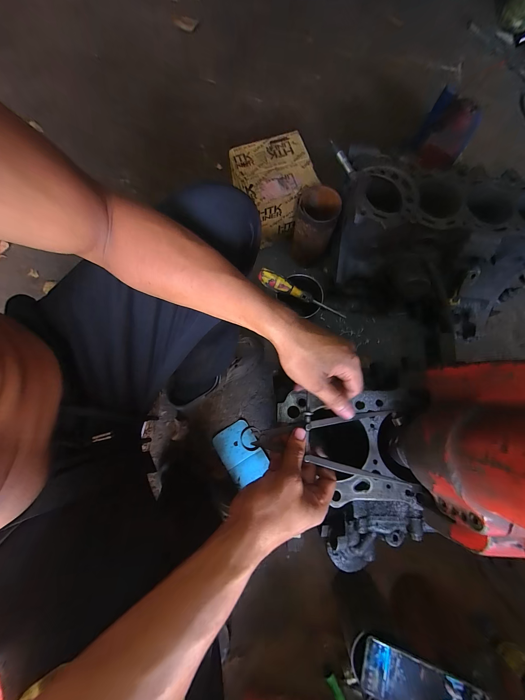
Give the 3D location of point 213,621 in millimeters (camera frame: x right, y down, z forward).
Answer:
(-41, 224, 212)

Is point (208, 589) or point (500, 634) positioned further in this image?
point (500, 634)

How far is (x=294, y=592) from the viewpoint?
582mm

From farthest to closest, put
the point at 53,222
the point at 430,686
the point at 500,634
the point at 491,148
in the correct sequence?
the point at 491,148, the point at 500,634, the point at 430,686, the point at 53,222

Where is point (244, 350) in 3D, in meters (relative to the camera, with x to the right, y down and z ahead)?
(-0.045, 0.002, 0.639)

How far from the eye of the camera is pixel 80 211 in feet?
0.73

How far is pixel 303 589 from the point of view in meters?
0.58

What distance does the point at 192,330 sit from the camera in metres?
0.37

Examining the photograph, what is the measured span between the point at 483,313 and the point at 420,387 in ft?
1.64

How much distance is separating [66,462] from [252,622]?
0.57m

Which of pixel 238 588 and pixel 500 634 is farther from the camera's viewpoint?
pixel 500 634

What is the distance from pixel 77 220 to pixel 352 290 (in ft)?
1.85

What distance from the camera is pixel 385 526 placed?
1.159 feet

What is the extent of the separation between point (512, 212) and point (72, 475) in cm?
79.7

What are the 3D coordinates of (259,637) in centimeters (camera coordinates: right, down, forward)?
(-0.6, 62.6, 56.0)

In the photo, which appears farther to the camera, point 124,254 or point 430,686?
point 430,686

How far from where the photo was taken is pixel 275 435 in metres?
0.31

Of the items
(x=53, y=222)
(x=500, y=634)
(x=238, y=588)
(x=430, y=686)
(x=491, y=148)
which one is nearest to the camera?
(x=53, y=222)

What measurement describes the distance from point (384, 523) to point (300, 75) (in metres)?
1.21

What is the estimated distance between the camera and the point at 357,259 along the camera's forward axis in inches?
22.83

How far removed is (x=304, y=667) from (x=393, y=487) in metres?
0.53

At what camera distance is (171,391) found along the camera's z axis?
0.63 meters

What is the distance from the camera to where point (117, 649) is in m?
0.20
